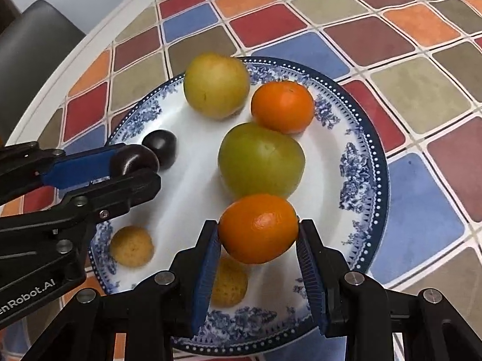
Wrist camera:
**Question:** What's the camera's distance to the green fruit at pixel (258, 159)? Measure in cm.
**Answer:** Roughly 13.1 cm

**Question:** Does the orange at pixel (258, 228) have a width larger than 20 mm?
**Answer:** Yes

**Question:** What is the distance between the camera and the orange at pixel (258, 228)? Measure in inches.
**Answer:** Roughly 4.1 in

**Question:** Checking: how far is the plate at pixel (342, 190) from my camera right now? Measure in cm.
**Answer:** Roughly 15.1 cm

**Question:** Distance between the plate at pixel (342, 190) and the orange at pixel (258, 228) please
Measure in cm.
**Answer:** Roughly 6.8 cm

